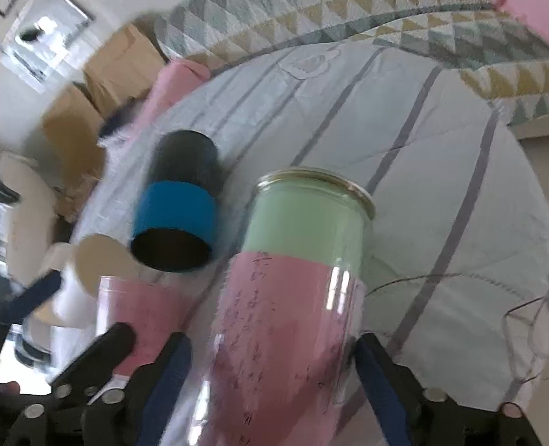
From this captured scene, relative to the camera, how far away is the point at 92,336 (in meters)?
0.247

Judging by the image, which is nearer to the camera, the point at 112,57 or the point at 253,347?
the point at 253,347

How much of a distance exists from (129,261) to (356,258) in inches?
8.67

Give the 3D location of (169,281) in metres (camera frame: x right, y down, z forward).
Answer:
(-0.087, 0.047, 0.228)

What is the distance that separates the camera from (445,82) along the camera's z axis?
0.648 feet

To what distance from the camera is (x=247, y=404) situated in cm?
9.1

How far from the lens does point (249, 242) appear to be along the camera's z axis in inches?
5.02

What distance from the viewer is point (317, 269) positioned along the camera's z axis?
113mm

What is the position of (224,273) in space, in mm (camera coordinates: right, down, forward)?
(-36, 35, 204)

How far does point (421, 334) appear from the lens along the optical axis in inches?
4.91

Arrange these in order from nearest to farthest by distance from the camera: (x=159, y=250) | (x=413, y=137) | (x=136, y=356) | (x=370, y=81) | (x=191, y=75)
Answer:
(x=136, y=356)
(x=413, y=137)
(x=159, y=250)
(x=370, y=81)
(x=191, y=75)

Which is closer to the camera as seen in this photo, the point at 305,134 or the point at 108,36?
the point at 305,134

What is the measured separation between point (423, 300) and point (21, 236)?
1.851m

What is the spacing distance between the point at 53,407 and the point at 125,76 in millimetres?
1631

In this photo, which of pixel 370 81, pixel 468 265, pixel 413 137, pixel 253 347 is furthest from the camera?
pixel 370 81

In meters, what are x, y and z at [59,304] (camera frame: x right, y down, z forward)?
(-0.210, 0.071, 0.222)

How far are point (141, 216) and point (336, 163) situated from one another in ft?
0.465

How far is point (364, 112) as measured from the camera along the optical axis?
0.216m

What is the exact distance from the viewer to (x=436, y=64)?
21.6cm

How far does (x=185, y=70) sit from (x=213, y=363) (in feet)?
4.120

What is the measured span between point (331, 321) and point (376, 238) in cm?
7.2

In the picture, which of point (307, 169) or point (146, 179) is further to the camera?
point (146, 179)

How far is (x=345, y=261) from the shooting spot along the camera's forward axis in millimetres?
120
